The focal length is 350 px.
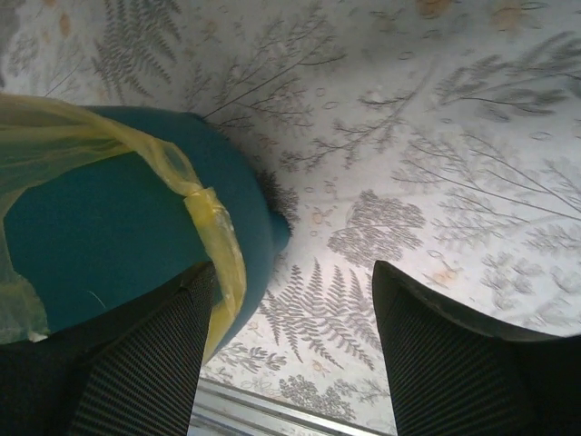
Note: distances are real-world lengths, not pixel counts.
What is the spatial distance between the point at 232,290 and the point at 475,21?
7.51 inches

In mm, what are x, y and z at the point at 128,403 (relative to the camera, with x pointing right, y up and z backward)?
(-34, -38, -73)

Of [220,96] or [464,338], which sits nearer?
[464,338]

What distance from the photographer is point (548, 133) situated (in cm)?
17.9

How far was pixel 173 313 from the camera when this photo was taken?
0.326ft

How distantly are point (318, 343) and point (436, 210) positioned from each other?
0.524 ft

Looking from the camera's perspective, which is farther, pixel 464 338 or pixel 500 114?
pixel 500 114

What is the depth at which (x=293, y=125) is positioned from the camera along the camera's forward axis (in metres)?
0.26

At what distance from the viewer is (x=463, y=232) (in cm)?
21.6

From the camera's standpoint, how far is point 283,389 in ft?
1.15

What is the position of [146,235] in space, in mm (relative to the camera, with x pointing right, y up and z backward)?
(-68, -6, -165)

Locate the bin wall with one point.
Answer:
(110,228)

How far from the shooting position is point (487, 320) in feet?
0.27

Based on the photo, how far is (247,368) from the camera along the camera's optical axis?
1.215 ft

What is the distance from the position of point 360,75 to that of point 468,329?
18.7cm

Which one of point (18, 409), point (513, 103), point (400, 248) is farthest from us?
point (400, 248)

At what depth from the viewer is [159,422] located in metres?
0.09

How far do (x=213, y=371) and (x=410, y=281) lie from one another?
1.155 ft
